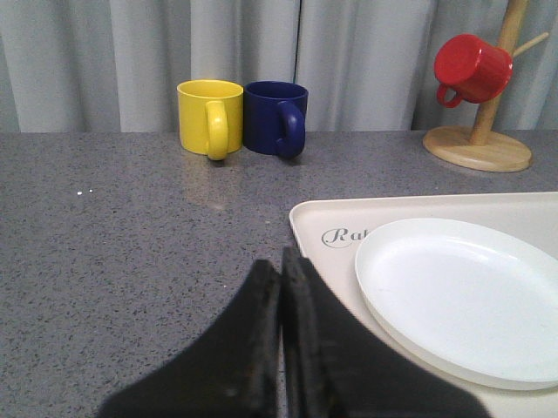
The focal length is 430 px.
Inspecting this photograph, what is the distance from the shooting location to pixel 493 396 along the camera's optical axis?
275 mm

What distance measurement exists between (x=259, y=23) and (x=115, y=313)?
0.445 meters

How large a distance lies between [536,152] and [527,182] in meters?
0.122

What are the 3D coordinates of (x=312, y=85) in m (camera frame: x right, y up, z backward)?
(0.049, 0.156, -0.643)

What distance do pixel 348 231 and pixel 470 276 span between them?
11.7cm

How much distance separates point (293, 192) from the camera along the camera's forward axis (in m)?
0.499

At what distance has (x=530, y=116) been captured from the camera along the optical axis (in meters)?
0.737

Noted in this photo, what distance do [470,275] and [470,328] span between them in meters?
0.067

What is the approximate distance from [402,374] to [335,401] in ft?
0.038

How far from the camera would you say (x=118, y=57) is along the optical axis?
586 mm

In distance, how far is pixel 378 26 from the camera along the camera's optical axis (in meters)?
0.622

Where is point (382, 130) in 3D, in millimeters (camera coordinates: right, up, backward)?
(168, 97, -701)

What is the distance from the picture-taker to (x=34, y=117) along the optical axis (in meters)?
0.610

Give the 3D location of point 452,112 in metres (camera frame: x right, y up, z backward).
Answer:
(0.288, 0.128, -0.715)

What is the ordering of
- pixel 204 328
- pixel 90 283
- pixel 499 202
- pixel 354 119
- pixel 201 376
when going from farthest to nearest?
pixel 354 119 > pixel 499 202 > pixel 90 283 > pixel 204 328 > pixel 201 376

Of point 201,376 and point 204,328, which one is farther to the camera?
point 204,328

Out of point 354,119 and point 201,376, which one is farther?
point 354,119

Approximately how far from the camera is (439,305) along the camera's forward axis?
1.124 ft

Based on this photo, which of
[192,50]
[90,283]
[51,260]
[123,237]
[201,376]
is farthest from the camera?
[192,50]

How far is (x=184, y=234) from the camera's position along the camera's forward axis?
41.3 centimetres

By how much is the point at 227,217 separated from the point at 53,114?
345 mm

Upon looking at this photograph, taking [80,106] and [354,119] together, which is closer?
[80,106]

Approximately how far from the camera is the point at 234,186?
19.86 inches
